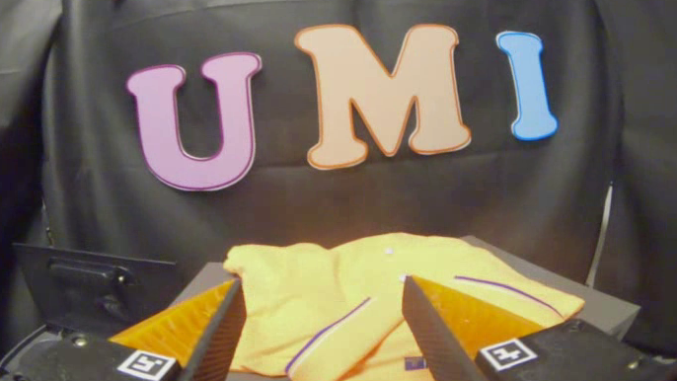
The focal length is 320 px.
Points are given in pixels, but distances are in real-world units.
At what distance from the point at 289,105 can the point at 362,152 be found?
175mm

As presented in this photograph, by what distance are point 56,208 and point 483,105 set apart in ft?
3.256

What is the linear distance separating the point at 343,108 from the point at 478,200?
36.8cm

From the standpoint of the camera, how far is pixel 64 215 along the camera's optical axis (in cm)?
54.3

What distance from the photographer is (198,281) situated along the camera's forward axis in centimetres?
35.8

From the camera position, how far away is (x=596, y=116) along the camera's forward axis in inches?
25.86

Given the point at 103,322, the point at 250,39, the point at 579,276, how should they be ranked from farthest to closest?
the point at 579,276 > the point at 250,39 > the point at 103,322

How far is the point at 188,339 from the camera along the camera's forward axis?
90 millimetres

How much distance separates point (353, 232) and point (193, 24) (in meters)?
0.600

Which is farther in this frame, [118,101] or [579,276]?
[579,276]

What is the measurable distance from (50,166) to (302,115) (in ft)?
1.949

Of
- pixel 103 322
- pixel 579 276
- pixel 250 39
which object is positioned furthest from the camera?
pixel 579 276

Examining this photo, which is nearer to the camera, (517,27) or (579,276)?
(517,27)

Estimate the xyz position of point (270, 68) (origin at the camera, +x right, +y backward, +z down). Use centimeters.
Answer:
(-13.0, -57.0, -26.6)

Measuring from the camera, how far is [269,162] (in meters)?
0.615

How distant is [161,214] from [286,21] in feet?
1.755

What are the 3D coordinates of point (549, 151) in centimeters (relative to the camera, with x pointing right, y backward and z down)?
(51.1, -66.0, -8.8)

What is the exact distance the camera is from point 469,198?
0.659 m

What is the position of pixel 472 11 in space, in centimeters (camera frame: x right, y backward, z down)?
(31.2, -57.8, -44.9)

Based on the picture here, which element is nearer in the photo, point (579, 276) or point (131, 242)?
point (131, 242)

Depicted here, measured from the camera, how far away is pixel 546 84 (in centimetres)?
62.9

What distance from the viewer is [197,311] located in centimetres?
11.2

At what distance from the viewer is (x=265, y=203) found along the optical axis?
2.076 feet
